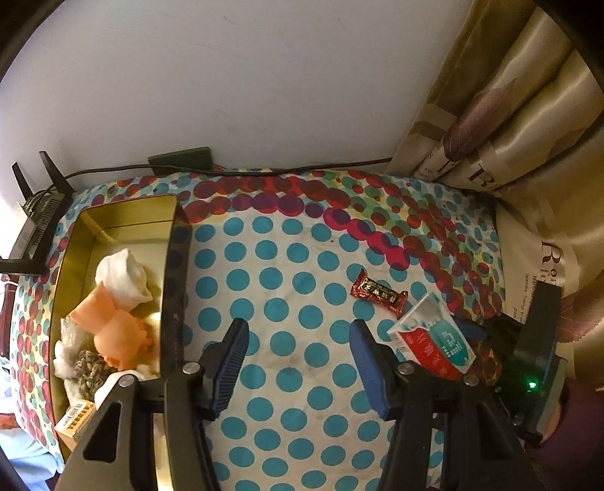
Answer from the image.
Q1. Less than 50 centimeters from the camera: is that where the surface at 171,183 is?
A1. yep

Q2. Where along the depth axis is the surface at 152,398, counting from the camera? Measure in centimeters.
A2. around 6.0 centimeters

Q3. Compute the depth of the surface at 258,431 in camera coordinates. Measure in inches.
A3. around 6.7 inches

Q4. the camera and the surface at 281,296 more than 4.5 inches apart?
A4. yep

